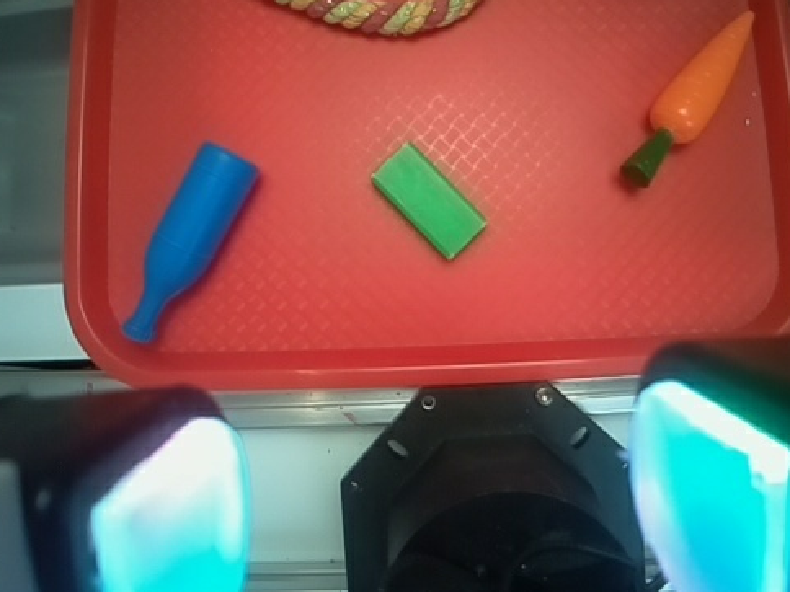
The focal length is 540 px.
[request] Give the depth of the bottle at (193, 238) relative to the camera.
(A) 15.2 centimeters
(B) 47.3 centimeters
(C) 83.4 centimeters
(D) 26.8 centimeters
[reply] (D)
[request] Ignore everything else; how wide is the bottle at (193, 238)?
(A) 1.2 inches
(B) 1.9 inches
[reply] (A)
